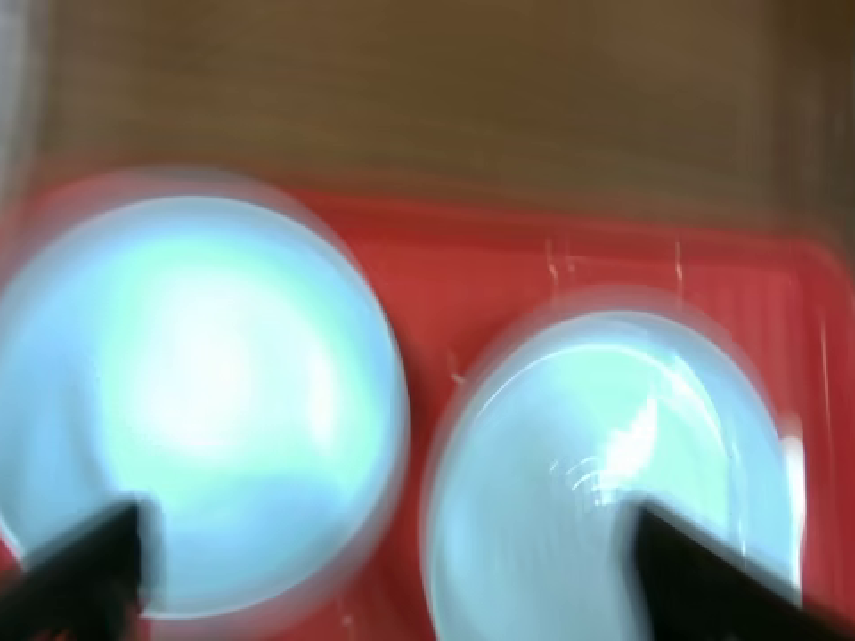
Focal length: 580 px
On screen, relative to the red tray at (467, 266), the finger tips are lower.
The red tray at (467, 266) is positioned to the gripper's right.
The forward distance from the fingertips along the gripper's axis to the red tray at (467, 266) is 17.1 cm.
